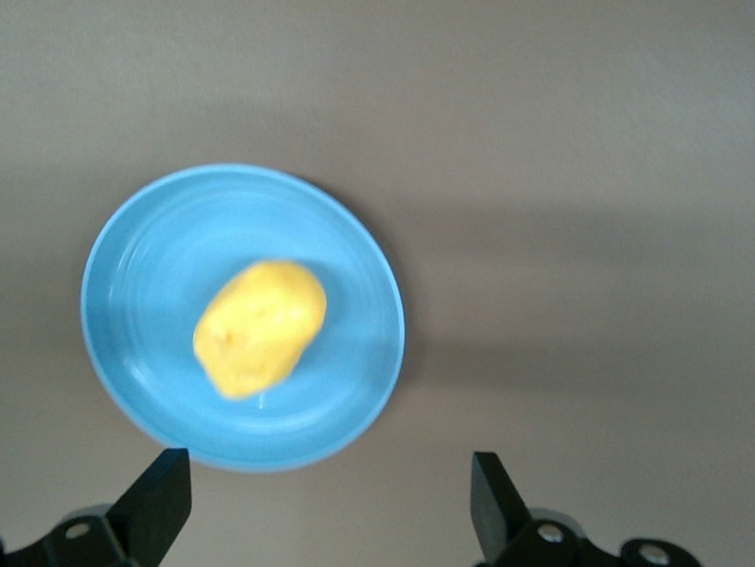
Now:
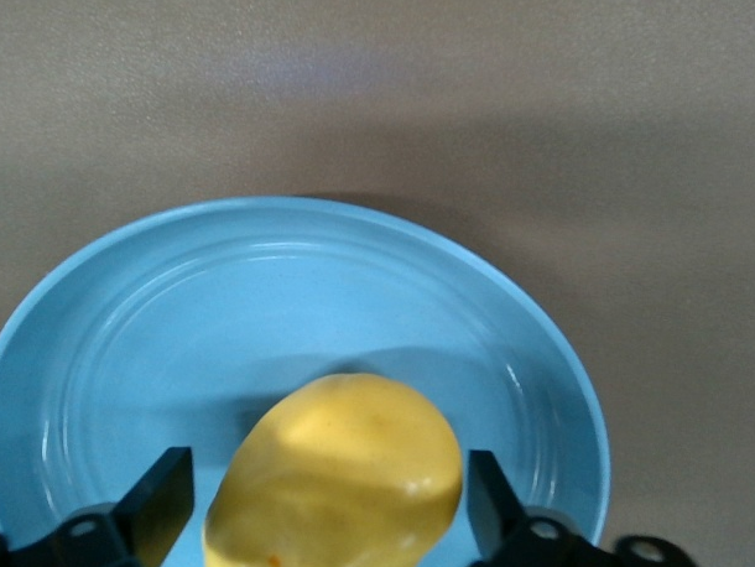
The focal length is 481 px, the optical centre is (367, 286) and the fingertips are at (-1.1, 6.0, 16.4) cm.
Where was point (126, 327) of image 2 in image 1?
[168, 228]
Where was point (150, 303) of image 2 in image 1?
[183, 217]
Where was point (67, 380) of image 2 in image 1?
[134, 249]
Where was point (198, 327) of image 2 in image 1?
[206, 234]
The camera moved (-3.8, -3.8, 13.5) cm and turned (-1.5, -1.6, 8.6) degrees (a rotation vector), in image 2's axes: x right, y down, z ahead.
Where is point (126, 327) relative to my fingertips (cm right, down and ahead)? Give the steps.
Same point in image 1: (168, 228)
Lens distortion: small
Without the rotation = (168, 228) rotated by (1.5, 1.6, -8.6) degrees = (176, 245)
Parallax in y = 245 - 327 = -82 px
Pixels from centre = 245 - 286 = -41 px
Depth = (focal length · move down - pixels from centre · move ahead) / parallax = (481 · (-3.8) - (-41) · 13.5) / (-82) = (-1827.8 - (-553.5)) / (-82) = -1274.3 / (-82) = 15.5 cm
Right of the camera = (x - centre x) · depth / focal length = (126 - 367) · 15.5 / 481 = -7.8 cm
Down from the camera = (y - centre y) · depth / focal length = (327 - 286) · 15.5 / 481 = 1.3 cm
From the fingertips = (right, down, depth) - fingertips = (-7.8, 1.3, 15.5) - (-1.1, 6.0, 16.4) = (-6.7, -4.7, -0.9) cm
Is that point where the fingertips would close? no
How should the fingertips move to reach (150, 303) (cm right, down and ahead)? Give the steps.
Same point in image 1: (183, 217)
Lens distortion: small
Without the rotation = (183, 217) rotated by (1.5, 1.6, -8.6) degrees = (189, 232)
Parallax in y = 232 - 303 = -71 px
Pixels from centre = 232 - 286 = -54 px
Depth = (focal length · move down - pixels from centre · move ahead) / parallax = (481 · (-3.8) - (-54) · 13.5) / (-71) = (-1827.8 - (-729)) / (-71) = -1098.8 / (-71) = 15.5 cm
Right of the camera = (x - centre x) · depth / focal length = (150 - 367) · 15.5 / 481 = -7.0 cm
Down from the camera = (y - centre y) · depth / focal length = (303 - 286) · 15.5 / 481 = 0.5 cm
From the fingertips = (right, down, depth) - fingertips = (-7.0, 0.5, 15.5) - (-1.1, 6.0, 16.4) = (-5.9, -5.5, -0.9) cm
Is that point where the fingertips would close? no
